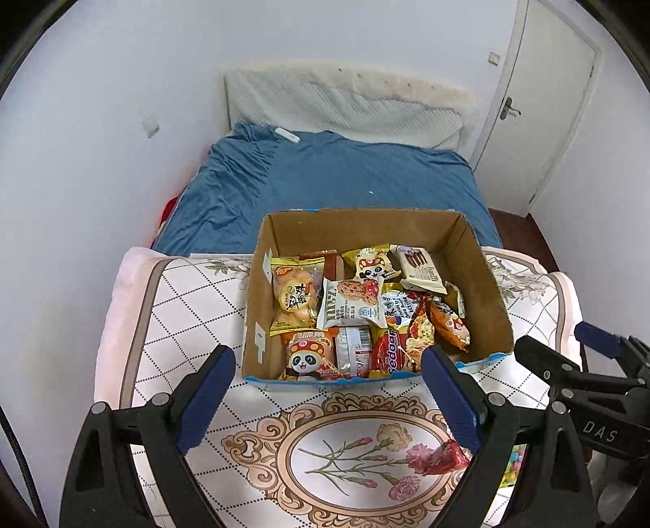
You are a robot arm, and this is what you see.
**Question:** How much farther from the camera is the point at x=414, y=121 than the red triangular packet at x=443, y=457?
**Answer:** Looks like 949 mm.

**Question:** How much farther from the camera is the blue sheet at x=333, y=179 than the floral cloth at x=171, y=325?
**Answer:** Looks like 746 mm.

**Question:** How much farther from the camera is the point at x=456, y=192 than the open cardboard box at x=486, y=284?
**Answer:** Looks like 759 mm.

**Question:** How much farther from the camera is the point at x=321, y=70 than the point at x=221, y=368?
**Answer:** Looks like 929 mm.

**Question:** How much farther from the camera is the point at x=219, y=170 than the point at x=284, y=262?
**Answer:** Looks like 622 mm.

**Question:** depth of the point at x=209, y=165
**Answer:** It's roughly 1031 mm from the lens.

